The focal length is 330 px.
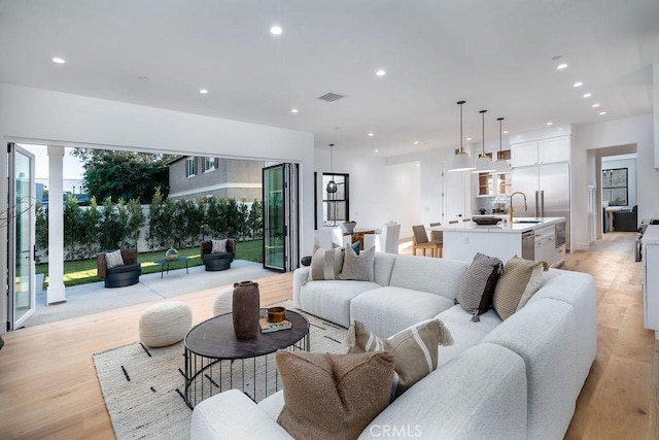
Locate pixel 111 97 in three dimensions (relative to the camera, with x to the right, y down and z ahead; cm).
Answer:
(-293, -165, 440)

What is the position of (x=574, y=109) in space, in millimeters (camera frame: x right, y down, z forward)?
(4367, -1968, 5840)

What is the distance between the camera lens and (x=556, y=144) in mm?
7195

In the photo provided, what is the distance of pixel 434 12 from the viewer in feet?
8.88

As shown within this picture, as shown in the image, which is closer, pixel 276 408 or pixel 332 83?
pixel 276 408

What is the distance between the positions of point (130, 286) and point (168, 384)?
411 centimetres

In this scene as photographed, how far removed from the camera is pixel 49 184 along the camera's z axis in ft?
15.5

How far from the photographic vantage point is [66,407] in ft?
7.38

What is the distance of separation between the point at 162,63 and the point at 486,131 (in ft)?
21.5

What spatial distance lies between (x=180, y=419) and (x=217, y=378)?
0.48 meters

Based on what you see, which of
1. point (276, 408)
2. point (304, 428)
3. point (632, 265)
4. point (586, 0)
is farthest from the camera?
point (632, 265)

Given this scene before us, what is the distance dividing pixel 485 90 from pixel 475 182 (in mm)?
4872

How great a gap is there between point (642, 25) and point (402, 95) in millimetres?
2514

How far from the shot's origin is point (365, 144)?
857 centimetres

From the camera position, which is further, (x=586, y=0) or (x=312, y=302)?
(x=312, y=302)

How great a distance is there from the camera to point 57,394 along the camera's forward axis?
2416mm

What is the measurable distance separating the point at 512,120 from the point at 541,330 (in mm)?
6061

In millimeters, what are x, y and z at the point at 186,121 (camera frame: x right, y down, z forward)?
(-2271, -1574, 5207)

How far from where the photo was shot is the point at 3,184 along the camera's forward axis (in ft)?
12.3

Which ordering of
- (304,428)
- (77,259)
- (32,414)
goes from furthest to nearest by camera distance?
(77,259), (32,414), (304,428)

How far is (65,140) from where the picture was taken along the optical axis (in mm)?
4129

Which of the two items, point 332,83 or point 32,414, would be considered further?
point 332,83

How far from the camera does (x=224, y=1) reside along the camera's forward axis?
2.50 m
